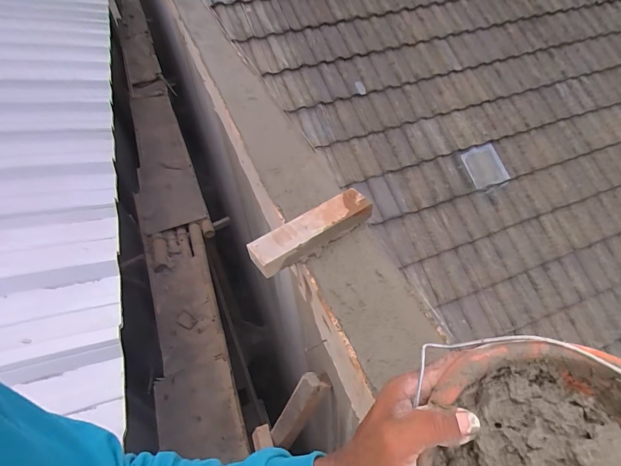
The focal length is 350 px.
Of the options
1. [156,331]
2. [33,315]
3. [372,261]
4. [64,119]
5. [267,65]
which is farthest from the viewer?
[267,65]

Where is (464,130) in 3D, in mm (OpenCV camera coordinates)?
(1064, -709, 2424)

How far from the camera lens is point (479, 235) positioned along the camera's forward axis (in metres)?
2.36

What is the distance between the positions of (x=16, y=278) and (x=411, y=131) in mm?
2247

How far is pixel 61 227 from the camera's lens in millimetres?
862

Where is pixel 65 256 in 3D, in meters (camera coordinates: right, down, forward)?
(-0.567, 0.055, 0.809)

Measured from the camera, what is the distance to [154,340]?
6.562 feet

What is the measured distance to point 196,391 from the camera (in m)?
1.87

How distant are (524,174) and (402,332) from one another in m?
2.49

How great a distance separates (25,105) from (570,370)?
5.124 ft

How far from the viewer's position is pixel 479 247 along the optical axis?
7.723ft

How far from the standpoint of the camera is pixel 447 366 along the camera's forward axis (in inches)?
10.80

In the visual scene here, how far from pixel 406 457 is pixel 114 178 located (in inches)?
41.81

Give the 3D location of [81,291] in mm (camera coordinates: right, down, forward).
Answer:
(-498, 128, 763)

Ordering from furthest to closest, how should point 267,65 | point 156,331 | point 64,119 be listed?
point 267,65, point 156,331, point 64,119

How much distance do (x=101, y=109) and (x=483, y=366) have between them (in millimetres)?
1414

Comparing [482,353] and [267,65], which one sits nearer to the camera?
[482,353]

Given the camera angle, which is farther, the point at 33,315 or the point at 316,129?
the point at 316,129

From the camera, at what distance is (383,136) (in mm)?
2306

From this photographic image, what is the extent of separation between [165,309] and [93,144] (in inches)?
49.82

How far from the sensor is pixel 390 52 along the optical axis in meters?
2.36

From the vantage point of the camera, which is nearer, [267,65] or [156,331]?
[156,331]

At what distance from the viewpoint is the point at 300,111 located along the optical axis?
228.0 cm
